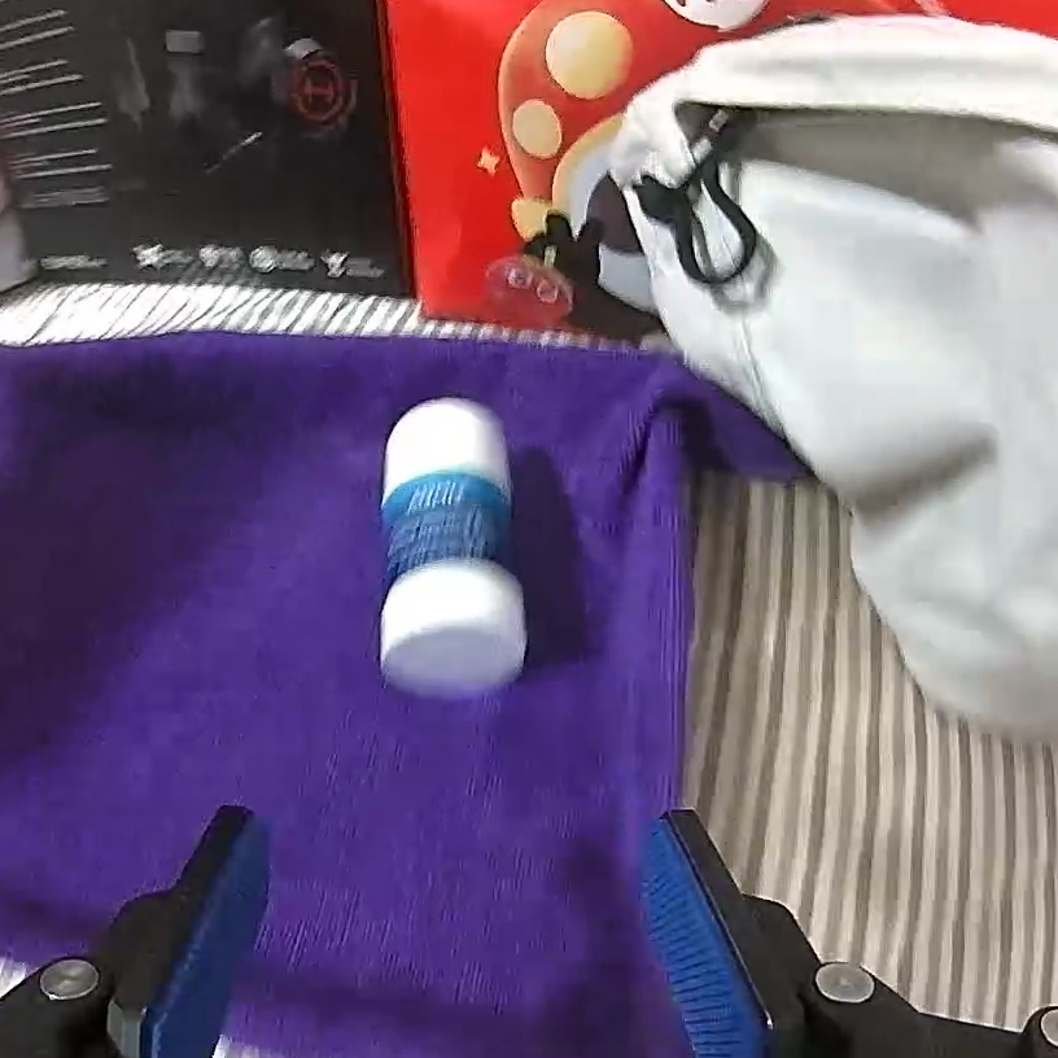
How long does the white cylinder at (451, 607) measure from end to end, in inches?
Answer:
Around 3.4 in
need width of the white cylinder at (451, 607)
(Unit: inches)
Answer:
Around 1.2 in
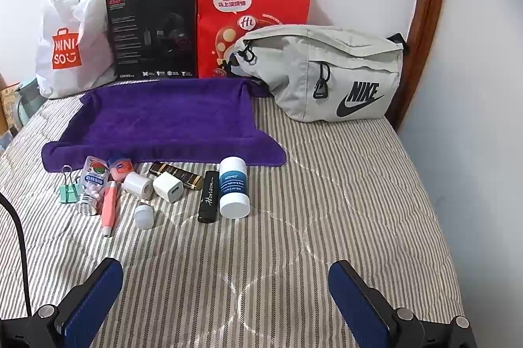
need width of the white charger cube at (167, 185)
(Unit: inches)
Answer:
Around 1.6 in
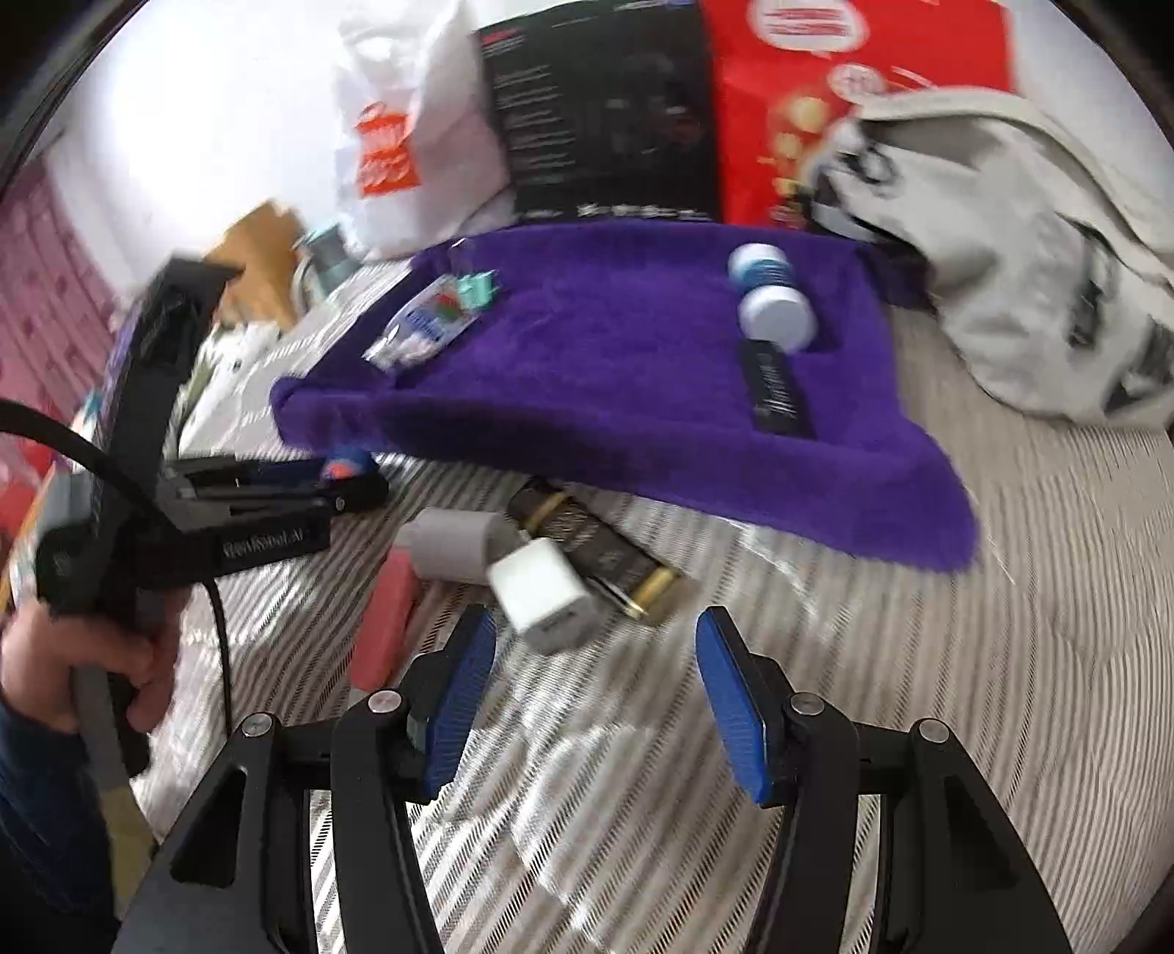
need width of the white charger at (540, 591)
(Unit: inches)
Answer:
Around 1.1 in
